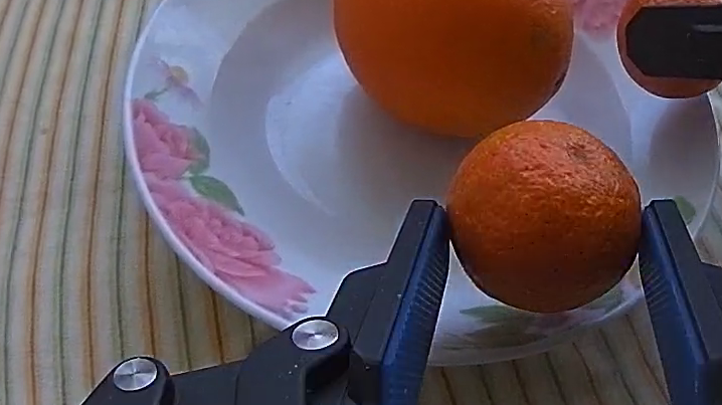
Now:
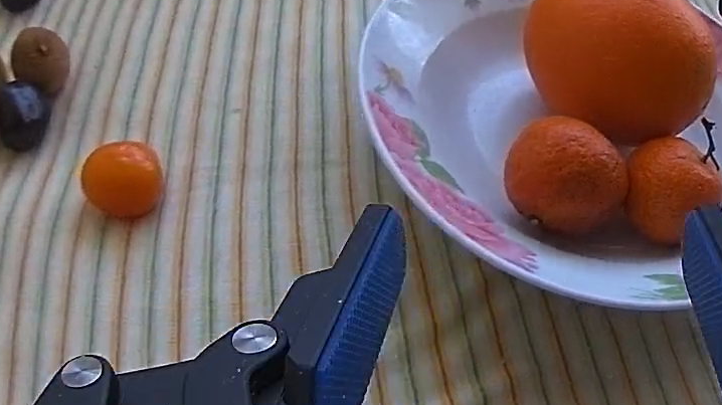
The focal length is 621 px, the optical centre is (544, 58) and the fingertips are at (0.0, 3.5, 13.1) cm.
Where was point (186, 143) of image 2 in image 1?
out of view
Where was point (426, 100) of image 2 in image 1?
[218, 101]
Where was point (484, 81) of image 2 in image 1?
[307, 68]
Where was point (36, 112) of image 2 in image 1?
out of view
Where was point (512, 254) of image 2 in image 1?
[277, 294]
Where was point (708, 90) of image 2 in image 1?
[563, 57]
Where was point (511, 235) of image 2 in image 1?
[290, 266]
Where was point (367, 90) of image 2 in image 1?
[134, 99]
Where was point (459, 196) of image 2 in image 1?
[231, 218]
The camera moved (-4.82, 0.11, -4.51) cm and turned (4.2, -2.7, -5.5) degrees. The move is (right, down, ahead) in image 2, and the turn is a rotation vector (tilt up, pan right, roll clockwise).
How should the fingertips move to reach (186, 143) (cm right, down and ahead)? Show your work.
Same point in image 1: out of view, so can't triangulate
Estimated depth ~ 18.8 cm
Right of the camera ~ -12.4 cm
Down from the camera ~ 2.9 cm
From the fingertips = (right, down, depth) - fingertips = (-12.4, 2.9, 18.8) - (0.0, 3.5, 13.1) = (-12.4, -0.6, 5.7) cm
Would closing now pinch that exact spot? no
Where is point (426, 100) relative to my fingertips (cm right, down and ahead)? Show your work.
Same point in image 1: (218, 101)
Lens distortion: too large to triangulate
Estimated depth ~ 21.3 cm
Right of the camera = (x - centre x) * depth / focal length = (426 - 544) * 21.3 / 621 = -4.0 cm
Down from the camera = (y - centre y) * depth / focal length = (100 - 58) * 21.3 / 621 = 1.4 cm
From the fingertips = (right, down, depth) - fingertips = (-4.0, 1.4, 21.3) - (0.0, 3.5, 13.1) = (-4.0, -2.1, 8.2) cm
Would closing now pinch that exact spot? no
